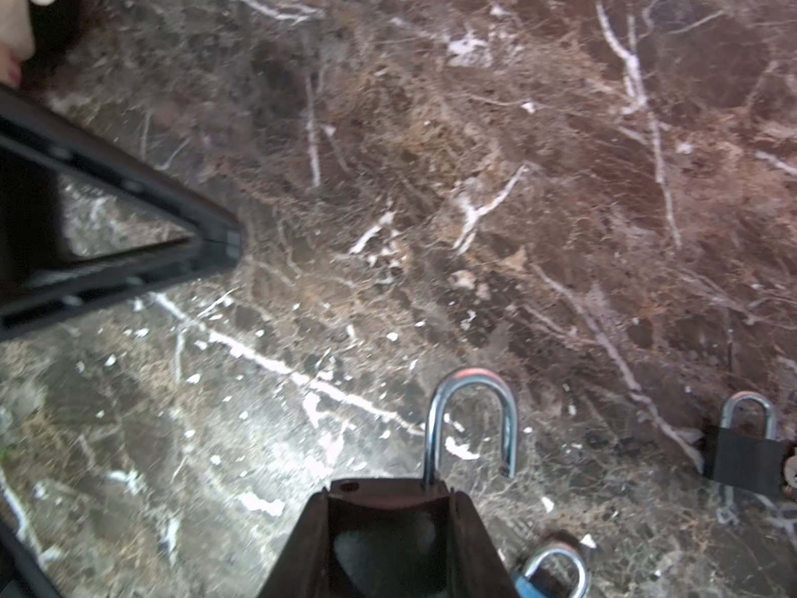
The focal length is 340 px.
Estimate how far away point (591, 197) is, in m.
0.224
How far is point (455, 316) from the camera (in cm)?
22.5
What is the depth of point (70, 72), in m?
0.293
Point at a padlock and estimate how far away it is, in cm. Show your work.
Pixel: (742, 460)
Endpoints: (737, 487), (763, 396)
Span in the image = √((763 - 737)² + (487 - 396)²) = 95 px
True span ≈ 4.9 cm
Distance from the camera = focal length × true span / span in the image = 340 × 4.9 / 95 = 17.5 cm
